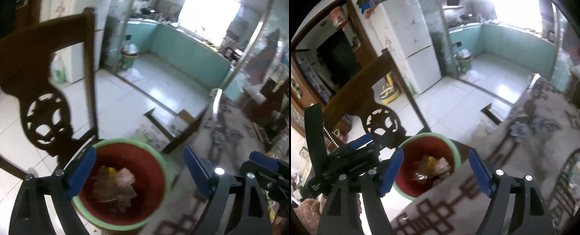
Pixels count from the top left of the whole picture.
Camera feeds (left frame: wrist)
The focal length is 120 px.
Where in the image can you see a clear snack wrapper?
(115, 189)

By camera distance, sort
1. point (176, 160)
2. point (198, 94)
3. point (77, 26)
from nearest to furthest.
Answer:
point (77, 26)
point (176, 160)
point (198, 94)

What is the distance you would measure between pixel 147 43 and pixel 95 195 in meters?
2.580

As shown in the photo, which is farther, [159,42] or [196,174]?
[159,42]

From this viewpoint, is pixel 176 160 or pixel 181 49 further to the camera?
pixel 181 49

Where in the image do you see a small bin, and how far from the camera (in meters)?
[129, 57], 1.604 meters

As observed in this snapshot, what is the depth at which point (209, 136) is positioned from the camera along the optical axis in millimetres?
336

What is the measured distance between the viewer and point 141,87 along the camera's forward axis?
1615 millimetres

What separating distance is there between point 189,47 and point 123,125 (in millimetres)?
2053

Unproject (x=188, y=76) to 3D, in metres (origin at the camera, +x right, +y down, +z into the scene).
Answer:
(0.931, -0.868, 2.383)

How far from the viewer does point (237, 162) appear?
0.304 metres

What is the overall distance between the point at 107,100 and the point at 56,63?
0.784 meters

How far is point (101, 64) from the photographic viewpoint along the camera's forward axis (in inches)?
64.03

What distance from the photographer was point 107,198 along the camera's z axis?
32.8 cm

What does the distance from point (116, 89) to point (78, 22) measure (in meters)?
1.263

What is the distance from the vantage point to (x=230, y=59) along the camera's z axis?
1879mm

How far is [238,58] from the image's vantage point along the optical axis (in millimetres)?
1740

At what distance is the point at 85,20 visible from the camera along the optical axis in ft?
0.691

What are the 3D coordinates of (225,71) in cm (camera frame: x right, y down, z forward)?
(162.0, -89.1, 193.4)
